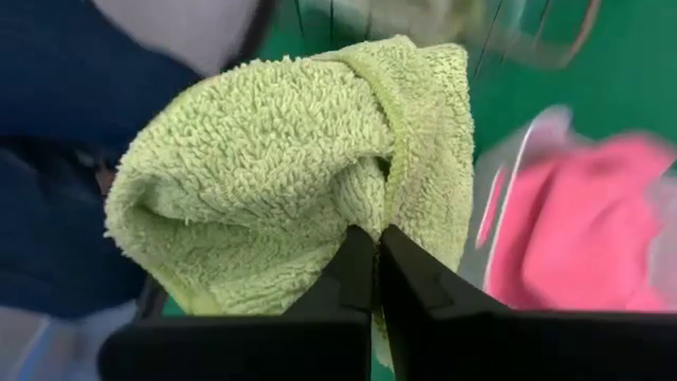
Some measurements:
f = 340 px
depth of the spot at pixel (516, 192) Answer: 0.249 m
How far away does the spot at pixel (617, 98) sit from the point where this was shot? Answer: 0.308 m
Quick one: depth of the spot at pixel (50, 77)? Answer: 0.359 m
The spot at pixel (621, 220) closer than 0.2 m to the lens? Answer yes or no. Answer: no
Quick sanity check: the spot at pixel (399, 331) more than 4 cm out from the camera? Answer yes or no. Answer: yes
